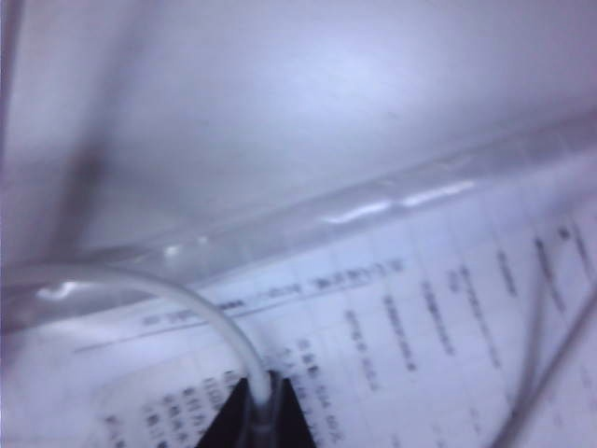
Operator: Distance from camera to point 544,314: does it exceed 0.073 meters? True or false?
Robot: True
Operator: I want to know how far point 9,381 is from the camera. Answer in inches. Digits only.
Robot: 3.9
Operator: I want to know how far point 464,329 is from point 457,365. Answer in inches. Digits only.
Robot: 0.4
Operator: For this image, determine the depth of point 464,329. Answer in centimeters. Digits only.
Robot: 10.8
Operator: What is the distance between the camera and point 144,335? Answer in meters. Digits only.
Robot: 0.098
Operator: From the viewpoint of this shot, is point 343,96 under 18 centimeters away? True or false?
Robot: True
